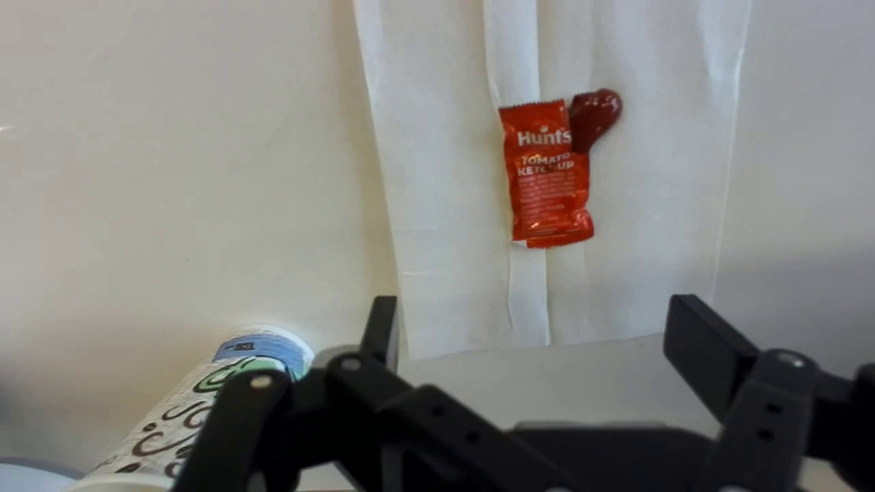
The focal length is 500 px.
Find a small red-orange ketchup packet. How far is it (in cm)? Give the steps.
Pixel: (548, 171)
Edge pixels: (540, 102), (555, 245)
Apparent span = √((555 - 540)² + (245 - 102)²) = 144 px
Real span ≈ 6.8 cm
Depth = focal length × real span / apparent span = 500 × 6.8 / 144 = 23.6 cm
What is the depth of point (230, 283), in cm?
26.7
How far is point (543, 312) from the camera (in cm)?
26.6
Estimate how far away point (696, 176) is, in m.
0.228
